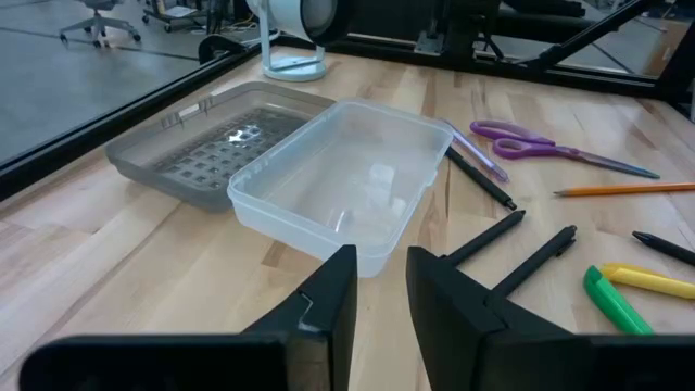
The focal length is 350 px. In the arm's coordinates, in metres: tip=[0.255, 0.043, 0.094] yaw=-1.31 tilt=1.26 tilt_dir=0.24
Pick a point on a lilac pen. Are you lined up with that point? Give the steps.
Lilac pen: at (481, 156)
Where the gripper would land if it went straight down: below the picture
Error right in the picture ≈ 0.141 m
Error up in the picture ≈ 0.261 m
Picture right, in the arm's axes = (cos(yaw), sin(yaw)) = (cos(-1.31), sin(-1.31)) = (0.258, -0.966)
Picture up, in the arm's axes = (-sin(yaw), cos(yaw)) = (0.966, 0.258)
Move = error right * picture right + error up * picture up = 0.141 * (0.258, -0.966) + 0.261 * (0.966, 0.258) = (0.289, -0.069) m
New position = tip + move = (0.255, 0.043) + (0.289, -0.069) = (0.544, -0.026) m
Length of the move = sqrt(0.289^2 + (-0.069)^2) = 0.297 m
Lined up (within 0.02 m)? 0.297 >= 0.02, so no
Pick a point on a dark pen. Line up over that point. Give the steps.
Dark pen: at (501, 196)
Where the gripper would land if it went straight down: below the picture
Error right in the picture ≈ 0.139 m
Error up in the picture ≈ 0.192 m
Picture right, in the arm's axes = (cos(yaw), sin(yaw)) = (cos(-1.31), sin(-1.31)) = (0.258, -0.966)
Picture up, in the arm's axes = (-sin(yaw), cos(yaw)) = (0.966, 0.258)
Move = error right * picture right + error up * picture up = 0.139 * (0.258, -0.966) + 0.192 * (0.966, 0.258) = (0.221, -0.085) m
New position = tip + move = (0.255, 0.043) + (0.221, -0.085) = (0.476, -0.042) m
Length of the move = sqrt(0.221^2 + (-0.085)^2) = 0.237 m
Lined up already (within 0.02 m)? 0.237 >= 0.02, so no
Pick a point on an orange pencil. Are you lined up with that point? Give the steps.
Orange pencil: at (623, 189)
Where the gripper would land if it went straight down: below the picture
Error right in the picture ≈ 0.281 m
Error up in the picture ≈ 0.218 m
Picture right, in the arm's axes = (cos(yaw), sin(yaw)) = (cos(-1.31), sin(-1.31)) = (0.258, -0.966)
Picture up, in the arm's axes = (-sin(yaw), cos(yaw)) = (0.966, 0.258)
Move = error right * picture right + error up * picture up = 0.281 * (0.258, -0.966) + 0.218 * (0.966, 0.258) = (0.283, -0.215) m
New position = tip + move = (0.255, 0.043) + (0.283, -0.215) = (0.538, -0.172) m
Length of the move = sqrt(0.283^2 + (-0.215)^2) = 0.355 m
Lined up (within 0.02 m)? 0.355 >= 0.02, so no
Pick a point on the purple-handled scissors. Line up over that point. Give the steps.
Purple-handled scissors: at (517, 144)
Where the gripper would land if it went straight down: below the picture
Error right in the picture ≈ 0.196 m
Error up in the picture ≈ 0.297 m
Picture right, in the arm's axes = (cos(yaw), sin(yaw)) = (cos(-1.31), sin(-1.31)) = (0.258, -0.966)
Picture up, in the arm's axes = (-sin(yaw), cos(yaw)) = (0.966, 0.258)
Move = error right * picture right + error up * picture up = 0.196 * (0.258, -0.966) + 0.297 * (0.966, 0.258) = (0.337, -0.113) m
New position = tip + move = (0.255, 0.043) + (0.337, -0.113) = (0.592, -0.070) m
Length of the move = sqrt(0.337^2 + (-0.113)^2) = 0.355 m
Lined up already (within 0.02 m)? 0.355 >= 0.02, so no
